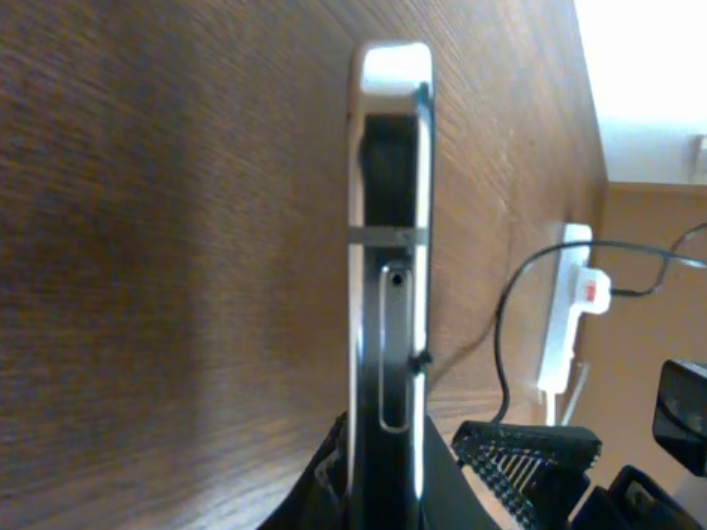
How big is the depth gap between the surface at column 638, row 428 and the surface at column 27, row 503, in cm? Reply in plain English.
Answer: The surface at column 638, row 428 sits 72.0 cm further back.
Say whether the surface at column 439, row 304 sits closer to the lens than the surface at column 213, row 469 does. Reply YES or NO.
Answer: NO
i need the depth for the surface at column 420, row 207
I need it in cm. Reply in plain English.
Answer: Close to 6.5 cm.
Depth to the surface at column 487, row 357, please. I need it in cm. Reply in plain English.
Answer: Depth: 36.9 cm.
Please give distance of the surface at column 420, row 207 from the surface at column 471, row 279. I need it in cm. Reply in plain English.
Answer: They're about 25.7 cm apart.
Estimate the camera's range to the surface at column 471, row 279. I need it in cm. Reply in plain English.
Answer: It's about 31.2 cm away.
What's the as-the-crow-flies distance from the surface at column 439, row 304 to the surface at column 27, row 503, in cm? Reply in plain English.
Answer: About 20.6 cm apart.
